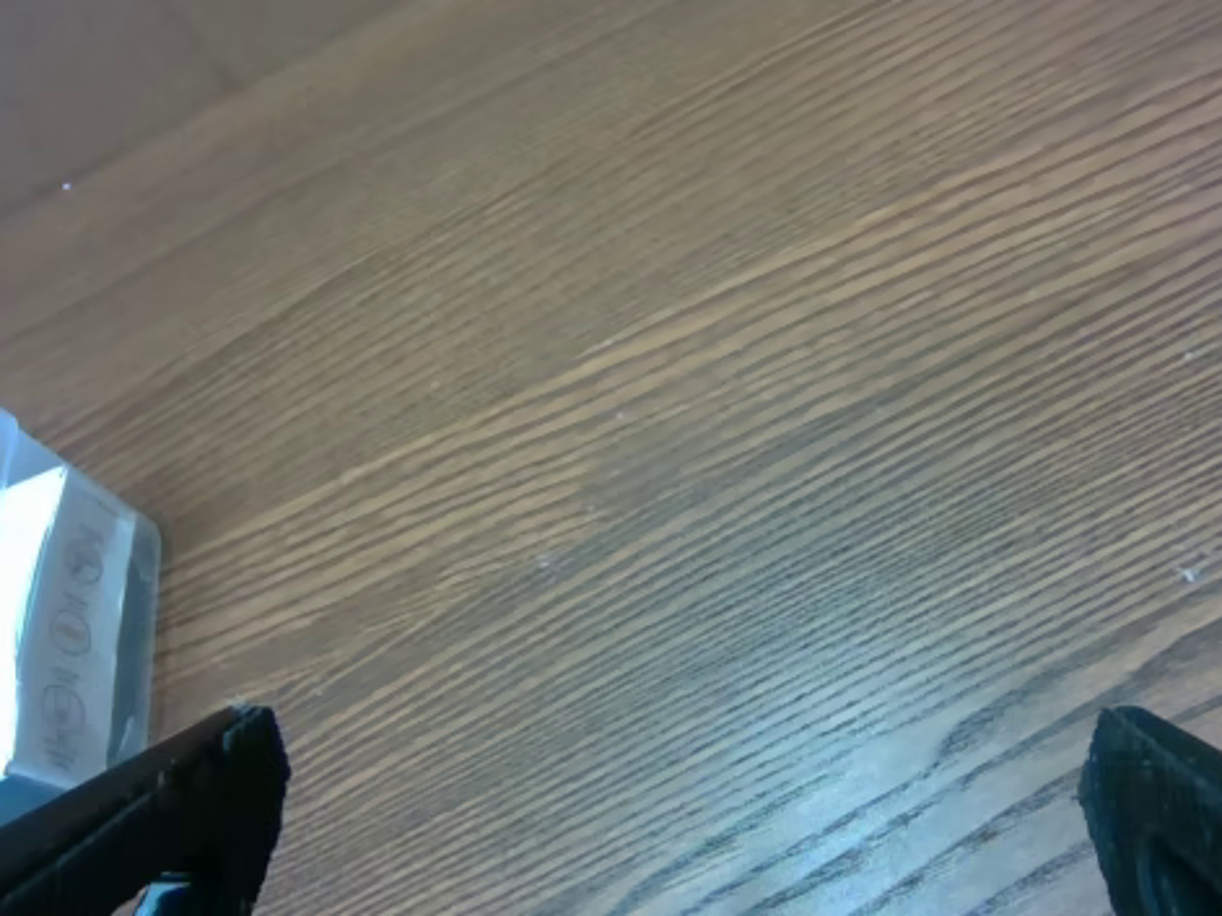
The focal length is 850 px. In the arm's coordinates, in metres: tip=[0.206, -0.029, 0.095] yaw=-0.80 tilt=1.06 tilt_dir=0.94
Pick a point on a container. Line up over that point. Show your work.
Container: at (1, 554)
Spot straight below the gripper: (820, 885)
Error right in the image ≈ -0.245 m
Error up in the image ≈ 0.097 m
Image right, in the arm's axes = (cos(yaw), sin(yaw)) = (cos(-0.80), sin(-0.80)) = (0.697, -0.717)
Image up, in the arm's axes = (-sin(yaw), cos(yaw)) = (0.717, 0.697)
Move = error right × image right + error up × image up = -0.245 × (0.697, -0.717) + 0.097 × (0.717, 0.697) = (-0.101, 0.243) m
Goal = tip + move = (0.206, -0.029) + (-0.101, 0.243) = (0.105, 0.214) m
Length of the move = √((-0.101)² + 0.243²) = 0.263 m
Lined up already (within 0.02 m)? 0.263 ≥ 0.02, so no
